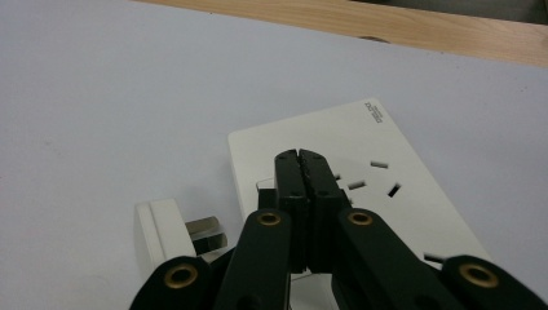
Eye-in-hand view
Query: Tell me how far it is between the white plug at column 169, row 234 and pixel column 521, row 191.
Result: about 0.170 m
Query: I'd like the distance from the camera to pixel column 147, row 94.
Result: about 0.204 m
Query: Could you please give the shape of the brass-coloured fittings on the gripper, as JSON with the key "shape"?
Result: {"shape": "round"}
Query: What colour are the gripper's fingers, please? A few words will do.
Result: They are black.
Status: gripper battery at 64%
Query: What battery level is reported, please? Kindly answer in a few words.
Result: 64%
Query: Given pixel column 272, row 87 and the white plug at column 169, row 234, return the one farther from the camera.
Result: pixel column 272, row 87
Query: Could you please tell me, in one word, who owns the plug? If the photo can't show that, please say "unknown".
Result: Unknown
